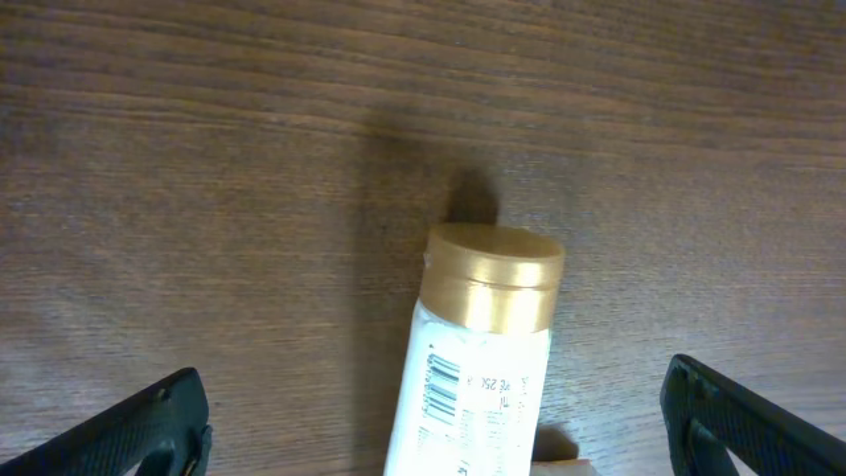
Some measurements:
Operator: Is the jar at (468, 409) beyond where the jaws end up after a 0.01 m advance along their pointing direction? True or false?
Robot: true
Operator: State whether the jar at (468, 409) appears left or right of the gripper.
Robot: right
